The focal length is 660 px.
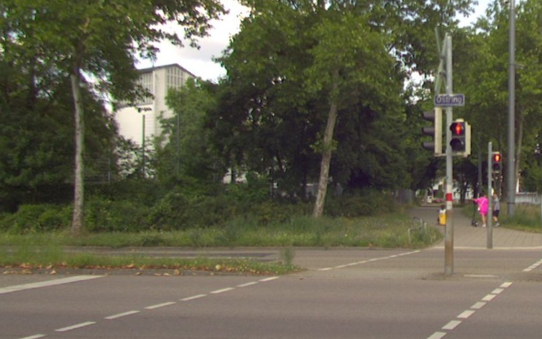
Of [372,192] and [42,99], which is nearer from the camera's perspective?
[42,99]

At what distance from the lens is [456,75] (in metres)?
26.7

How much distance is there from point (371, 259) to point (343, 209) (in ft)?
54.1

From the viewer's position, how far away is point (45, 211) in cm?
2898

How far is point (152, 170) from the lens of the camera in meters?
33.7

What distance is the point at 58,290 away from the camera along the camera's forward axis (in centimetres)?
1101

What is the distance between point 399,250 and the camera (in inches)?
774

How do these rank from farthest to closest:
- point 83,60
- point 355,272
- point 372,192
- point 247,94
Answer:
point 372,192 > point 247,94 > point 83,60 > point 355,272

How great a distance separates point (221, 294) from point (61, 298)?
7.36 ft

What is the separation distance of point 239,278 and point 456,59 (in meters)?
17.9

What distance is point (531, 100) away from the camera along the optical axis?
35.4m

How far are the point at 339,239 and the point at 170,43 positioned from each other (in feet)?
31.8

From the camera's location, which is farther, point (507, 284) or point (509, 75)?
point (509, 75)

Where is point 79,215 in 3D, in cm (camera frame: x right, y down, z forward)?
(-678, 165, 2584)

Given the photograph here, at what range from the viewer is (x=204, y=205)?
95.8 ft

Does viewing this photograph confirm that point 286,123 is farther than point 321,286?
Yes

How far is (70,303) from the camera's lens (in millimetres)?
9688

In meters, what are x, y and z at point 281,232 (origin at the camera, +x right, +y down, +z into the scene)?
(0.45, 2.23, 24.39)

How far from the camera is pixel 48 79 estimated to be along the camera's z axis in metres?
31.9

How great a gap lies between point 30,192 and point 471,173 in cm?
5099

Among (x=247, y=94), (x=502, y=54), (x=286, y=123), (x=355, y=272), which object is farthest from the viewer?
(x=502, y=54)

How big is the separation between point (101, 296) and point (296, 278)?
3387 millimetres

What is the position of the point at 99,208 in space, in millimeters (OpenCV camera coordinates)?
(-6777, 1580, 28707)
